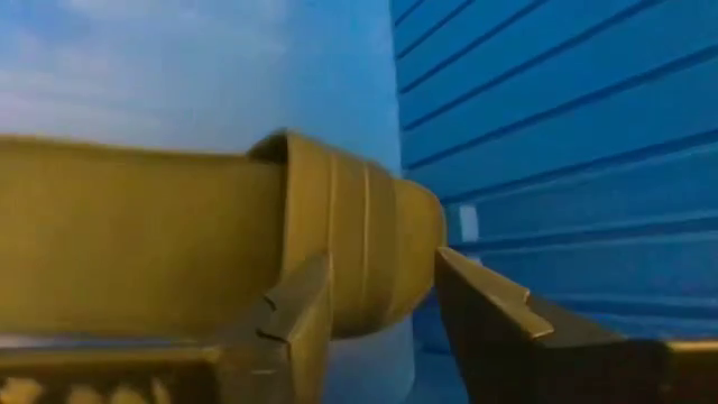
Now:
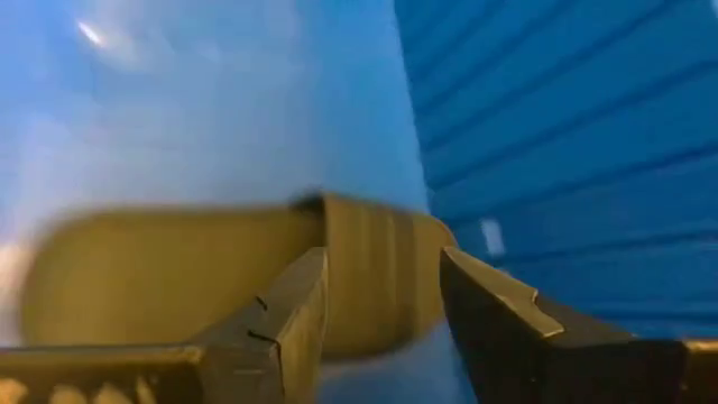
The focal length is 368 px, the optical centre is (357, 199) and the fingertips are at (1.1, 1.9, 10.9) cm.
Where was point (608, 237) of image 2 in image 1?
[597, 224]
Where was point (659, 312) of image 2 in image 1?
[644, 303]
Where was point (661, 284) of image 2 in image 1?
[650, 274]
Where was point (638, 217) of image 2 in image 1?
[632, 204]
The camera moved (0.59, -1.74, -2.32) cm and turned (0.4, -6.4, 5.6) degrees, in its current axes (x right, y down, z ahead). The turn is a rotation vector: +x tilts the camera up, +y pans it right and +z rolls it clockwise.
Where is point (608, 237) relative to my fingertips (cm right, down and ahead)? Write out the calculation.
Match in image 1: (597, 224)
Lens distortion: small
Corrected for the turn = (597, 224) rotated by (-0.4, 6.4, -5.6) degrees = (662, 201)
Shift in x = 662 − 608 = 54 px
Pixels from centre = 662 − 357 = 305 px
Depth = (focal length × move right − pixels from centre × move ahead) / shift = (368 × 0.59 − 305 × (-2.32)) / 54 = (217.12 − (-707.6)) / 54 = 924.72 / 54 = 17.1 cm
Right of the camera = (x − centre x) × depth / focal length = (608 − 357) × 17.1 / 368 = 11.7 cm
Down from the camera = (y − centre y) × depth / focal length = (237 − 199) × 17.1 / 368 = 1.8 cm
From the fingertips = (right, down, depth) − fingertips = (11.7, 1.8, 17.1) − (1.1, 1.9, 10.9) = (10.6, -0.1, 6.2) cm
Is that point where the fingertips would close? no
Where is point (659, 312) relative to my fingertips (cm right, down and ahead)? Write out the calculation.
Match in image 1: (644, 303)
Lens distortion: small
Corrected for the turn = (644, 303) rotated by (-0.4, 6.4, -5.6) degrees = (728, 283)
Shift in x = 728 − 659 = 69 px
Pixels from centre = 728 − 357 = 371 px
Depth = (focal length × move right − pixels from centre × move ahead) / shift = (368 × 0.59 − 371 × (-2.32)) / 69 = (217.12 − (-860.72)) / 69 = 1077.84 / 69 = 15.6 cm
Right of the camera ≈ 13.0 cm
Down from the camera ≈ 4.9 cm
From the fingertips = (right, down, depth) − fingertips = (13.0, 4.9, 15.6) − (1.1, 1.9, 10.9) = (11.9, 3.0, 4.7) cm
Is that point where the fingertips would close? no
